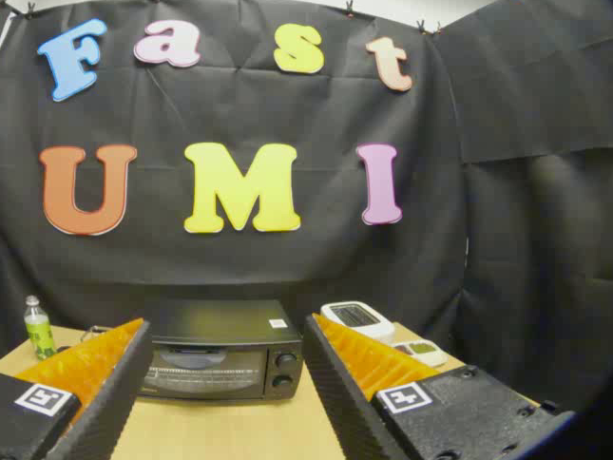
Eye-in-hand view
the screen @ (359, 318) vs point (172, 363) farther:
the screen @ (359, 318)
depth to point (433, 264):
1120 mm
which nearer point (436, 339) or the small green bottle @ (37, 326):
the small green bottle @ (37, 326)
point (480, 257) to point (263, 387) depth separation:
572 mm
